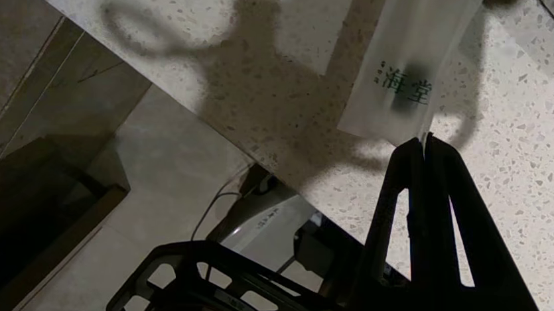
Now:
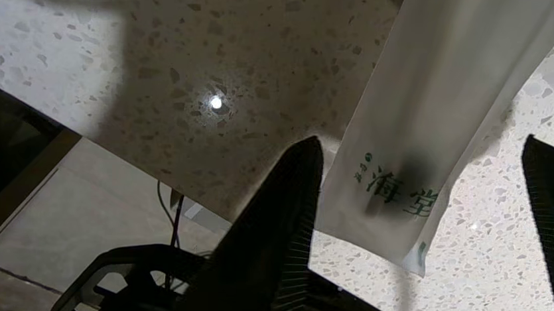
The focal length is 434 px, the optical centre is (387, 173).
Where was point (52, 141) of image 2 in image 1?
[99, 199]
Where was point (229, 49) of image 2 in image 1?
[284, 24]
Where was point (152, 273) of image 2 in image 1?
[198, 264]
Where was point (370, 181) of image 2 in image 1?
[384, 79]
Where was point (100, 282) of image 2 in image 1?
[152, 276]
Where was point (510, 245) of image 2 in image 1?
[508, 200]
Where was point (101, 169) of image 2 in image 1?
[140, 228]
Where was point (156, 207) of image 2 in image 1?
hidden
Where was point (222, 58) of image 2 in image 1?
[279, 31]
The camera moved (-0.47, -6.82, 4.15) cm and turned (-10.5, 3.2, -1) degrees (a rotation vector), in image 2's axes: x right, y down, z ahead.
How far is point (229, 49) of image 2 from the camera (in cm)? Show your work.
Match in image 1: (284, 24)
Lens distortion: small
Corrected for the turn = (284, 24) rotated by (10.5, -3.2, 1) degrees = (251, -78)
Disparity in y = -78 - 49 = -127 px
Pixels from centre = -78 - 173 = -251 px
Depth = (focal length · move down - pixels from centre · move ahead) / disparity = (434 · (-6.82) - (-251) · 4.15) / (-127) = (-2959.88 - (-1041.65)) / (-127) = -1918.23 / (-127) = 15.1 cm
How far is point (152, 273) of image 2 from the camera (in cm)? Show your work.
Match in image 1: (198, 264)
Lens distortion: small
Corrected for the turn = (198, 264) rotated by (10.5, -3.2, 1) degrees = (172, 181)
Disparity in y = 181 - 273 = -92 px
Pixels from centre = 181 - 173 = 8 px
Depth = (focal length · move down - pixels from centre · move ahead) / disparity = (434 · (-6.82) - 8 · 4.15) / (-92) = (-2959.88 - 33.2) / (-92) = -2993.08 / (-92) = 32.5 cm
